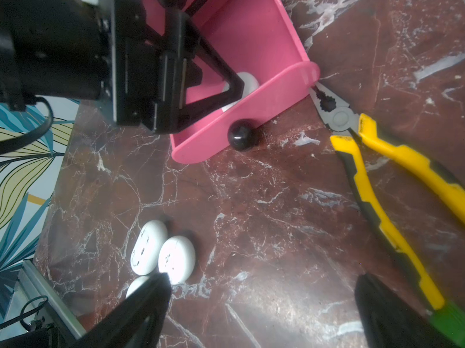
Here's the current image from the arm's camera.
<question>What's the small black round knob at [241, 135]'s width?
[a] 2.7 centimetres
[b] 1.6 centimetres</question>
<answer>[a] 2.7 centimetres</answer>
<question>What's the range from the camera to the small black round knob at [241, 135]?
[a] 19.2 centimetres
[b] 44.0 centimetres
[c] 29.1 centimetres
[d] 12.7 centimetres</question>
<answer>[a] 19.2 centimetres</answer>
